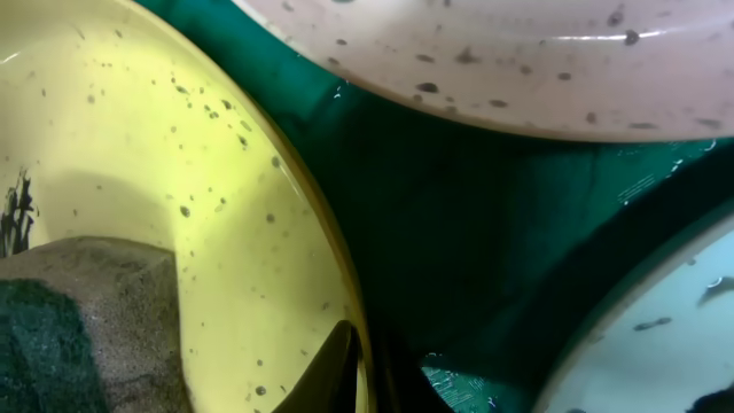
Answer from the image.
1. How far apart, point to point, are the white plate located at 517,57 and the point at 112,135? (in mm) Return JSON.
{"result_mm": 116}
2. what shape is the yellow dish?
round with a curved rim
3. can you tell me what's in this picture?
a close-up of speckled yellow, pale pink and whitish dishes on a dark green surface, with a grey and dark green fabric-like item in the yellow one and dark gripper tips at the bottom.
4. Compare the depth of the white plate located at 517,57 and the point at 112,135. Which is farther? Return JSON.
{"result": "point at 112,135"}
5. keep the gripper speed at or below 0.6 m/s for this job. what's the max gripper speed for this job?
0.6 m/s
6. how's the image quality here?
it's a bit soft and grainy, with some bright glare on the dishes.
